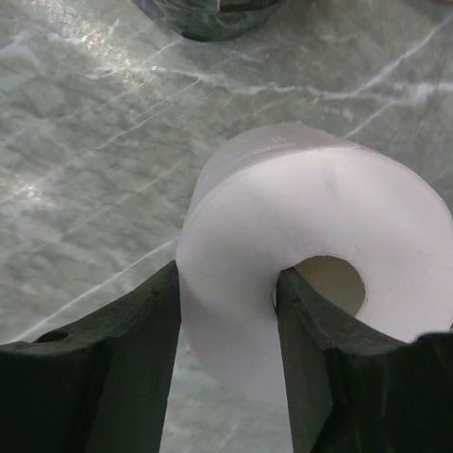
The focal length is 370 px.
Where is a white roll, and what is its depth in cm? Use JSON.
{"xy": [288, 193], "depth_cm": 12.0}
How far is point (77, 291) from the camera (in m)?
0.242
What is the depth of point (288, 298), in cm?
11.0
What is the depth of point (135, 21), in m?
0.213
